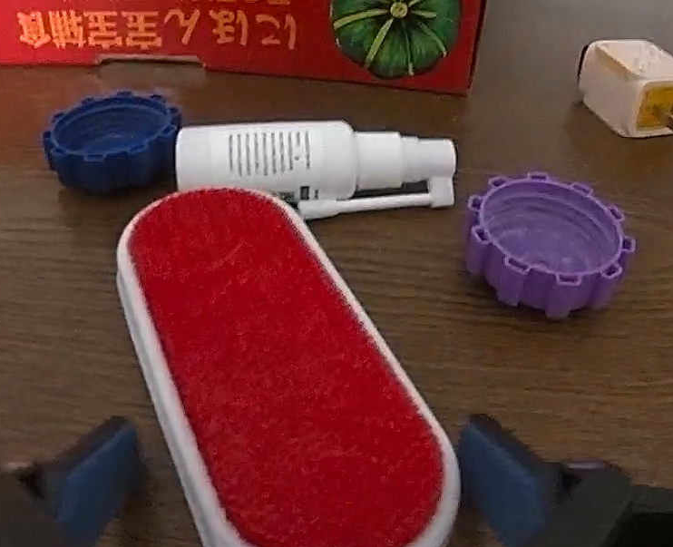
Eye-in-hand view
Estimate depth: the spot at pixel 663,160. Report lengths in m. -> Maybe 0.276 metres.
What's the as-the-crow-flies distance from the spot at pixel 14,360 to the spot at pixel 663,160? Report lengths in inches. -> My estimate is 10.6 inches.
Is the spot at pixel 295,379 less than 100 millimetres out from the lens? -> No
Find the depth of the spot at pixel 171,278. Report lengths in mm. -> Close to 167 millimetres.
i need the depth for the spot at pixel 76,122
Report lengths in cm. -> About 24.8 centimetres from the camera.
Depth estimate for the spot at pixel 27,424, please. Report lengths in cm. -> It's about 16.3 centimetres away.
